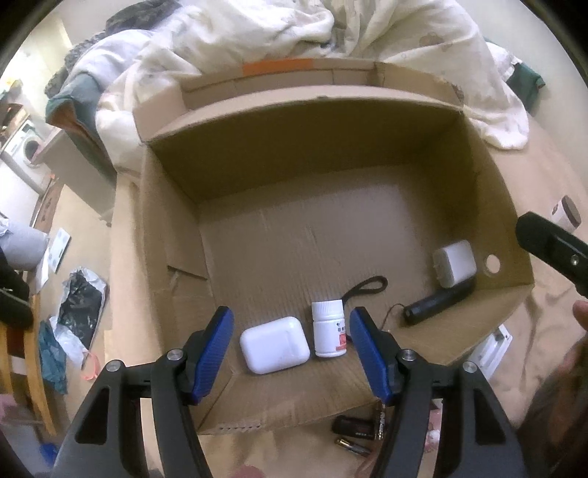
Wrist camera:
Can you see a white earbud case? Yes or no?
Yes
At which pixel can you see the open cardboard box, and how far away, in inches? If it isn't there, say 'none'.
[331, 136], 6.8 inches
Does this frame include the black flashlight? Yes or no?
Yes
